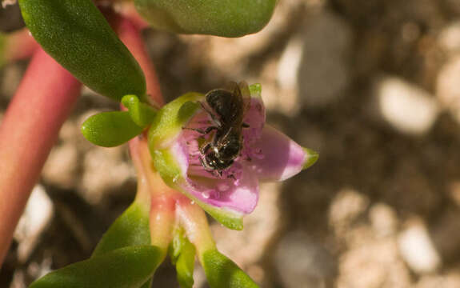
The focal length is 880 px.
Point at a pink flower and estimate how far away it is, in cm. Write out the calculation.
Location: (243, 170)
Edges: (149, 139), (309, 166)
Span in the image = sqrt((309 - 149)^2 + (166 - 139)^2) = 162 px
Actual span ≈ 1.1 cm
Distance from the camera = focal length * actual span / span in the image = 880 * 1.1 / 162 = 6.0 cm
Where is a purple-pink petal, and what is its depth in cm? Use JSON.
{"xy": [226, 191], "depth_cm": 5.8}
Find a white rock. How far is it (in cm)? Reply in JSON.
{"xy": [324, 59], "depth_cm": 8.5}
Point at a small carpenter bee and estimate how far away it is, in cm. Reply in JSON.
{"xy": [225, 126], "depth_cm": 5.6}
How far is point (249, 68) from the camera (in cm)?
8.4
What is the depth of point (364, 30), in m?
0.088
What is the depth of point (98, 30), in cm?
5.6
